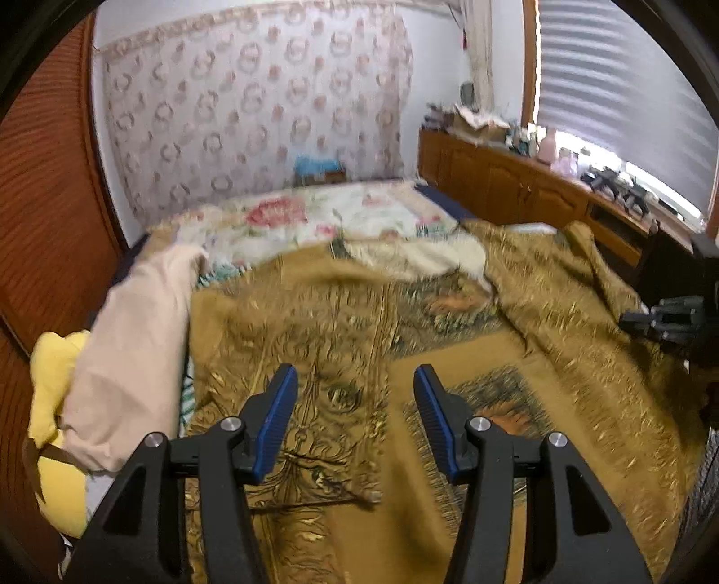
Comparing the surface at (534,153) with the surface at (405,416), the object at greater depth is the surface at (534,153).
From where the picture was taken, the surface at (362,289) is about 0.26 meters away.
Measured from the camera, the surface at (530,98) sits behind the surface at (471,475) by 1.18 meters.
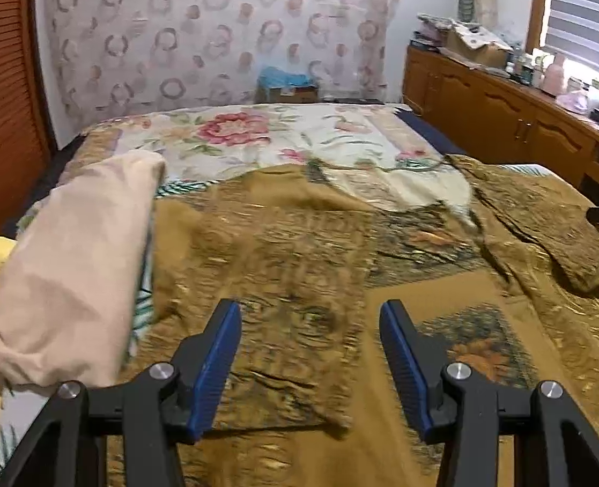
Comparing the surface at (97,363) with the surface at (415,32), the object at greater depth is the surface at (415,32).
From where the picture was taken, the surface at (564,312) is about 0.21 meters away.
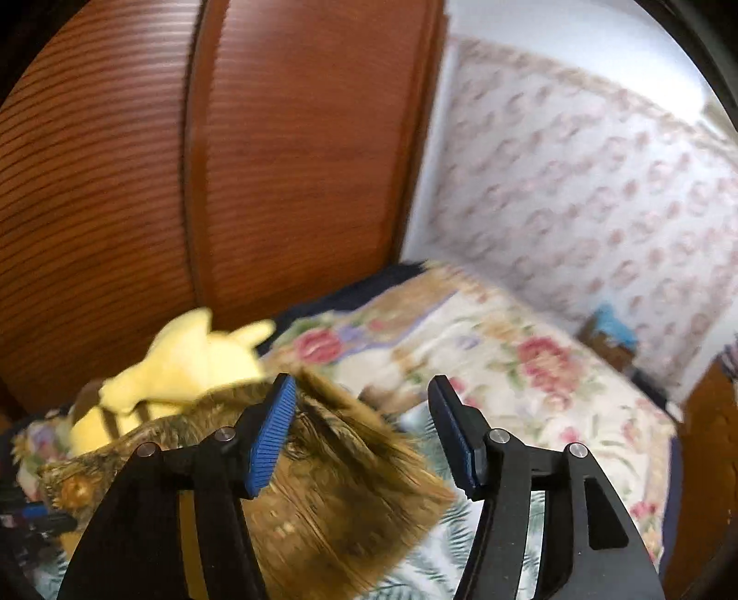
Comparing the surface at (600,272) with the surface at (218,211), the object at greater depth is the surface at (600,272).
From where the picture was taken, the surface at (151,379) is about 0.31 meters away.
